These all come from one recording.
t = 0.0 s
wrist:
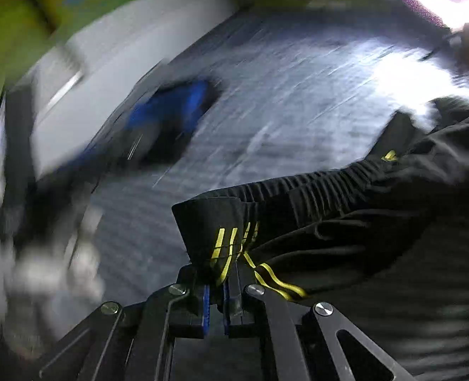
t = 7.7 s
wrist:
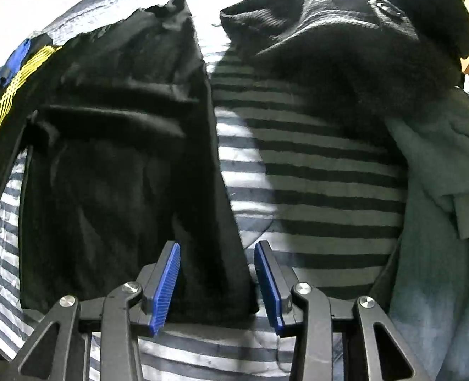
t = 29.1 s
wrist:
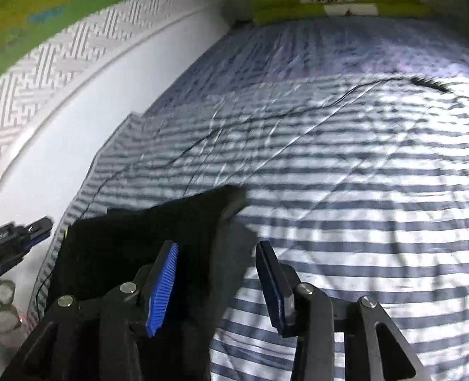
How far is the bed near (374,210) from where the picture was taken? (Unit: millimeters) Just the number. 187
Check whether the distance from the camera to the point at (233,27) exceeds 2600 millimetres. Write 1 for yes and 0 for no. 0
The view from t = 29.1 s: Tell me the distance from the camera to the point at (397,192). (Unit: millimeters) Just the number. 186
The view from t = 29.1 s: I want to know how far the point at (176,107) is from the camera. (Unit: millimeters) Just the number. 534
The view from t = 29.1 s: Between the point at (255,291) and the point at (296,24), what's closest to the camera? point at (255,291)
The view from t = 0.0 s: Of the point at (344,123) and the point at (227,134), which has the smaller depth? point at (344,123)
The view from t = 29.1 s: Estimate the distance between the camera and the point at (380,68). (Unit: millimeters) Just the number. 325
